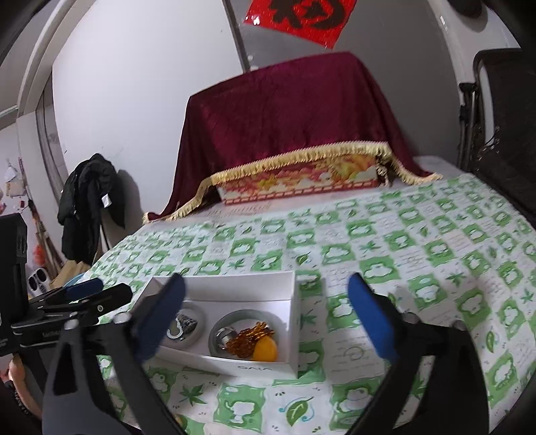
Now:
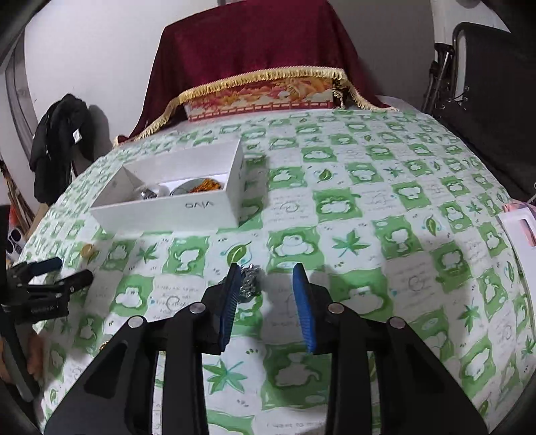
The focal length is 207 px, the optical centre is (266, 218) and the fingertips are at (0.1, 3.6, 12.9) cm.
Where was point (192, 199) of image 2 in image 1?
[246, 365]
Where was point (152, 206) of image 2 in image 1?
[198, 359]
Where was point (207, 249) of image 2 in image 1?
[263, 403]
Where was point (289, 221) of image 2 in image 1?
[354, 371]
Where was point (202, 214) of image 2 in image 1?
[257, 372]
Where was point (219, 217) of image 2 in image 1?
[277, 374]
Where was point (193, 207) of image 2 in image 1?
[247, 369]
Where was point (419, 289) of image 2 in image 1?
out of view
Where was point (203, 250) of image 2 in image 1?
[259, 405]
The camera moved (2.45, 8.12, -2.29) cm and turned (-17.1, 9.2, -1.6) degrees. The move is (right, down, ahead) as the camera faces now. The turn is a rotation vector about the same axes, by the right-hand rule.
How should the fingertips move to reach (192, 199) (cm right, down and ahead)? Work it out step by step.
Match in image 1: (246, 365)
Lens distortion: too large to triangulate
Depth by eye ≈ 16.6 cm
Right of the camera ≈ -6.3 cm
Down from the camera ≈ -1.6 cm
Offset = (right, down, depth) - fingertips = (-6.3, -1.6, 16.6) - (0.1, 3.6, 12.9) = (-6.4, -5.2, 3.7) cm
Would closing now pinch that exact spot? no
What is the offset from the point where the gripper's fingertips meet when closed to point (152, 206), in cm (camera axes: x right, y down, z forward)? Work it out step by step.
Match in image 1: (198, 359)
Lens distortion: too large to triangulate
Depth by eye ≈ 17.2 cm
Right of the camera ≈ -10.6 cm
Down from the camera ≈ -1.1 cm
Offset = (right, down, depth) - fingertips = (-10.6, -1.1, 17.2) - (0.1, 3.6, 12.9) = (-10.7, -4.7, 4.3) cm
Would closing now pinch that exact spot? no
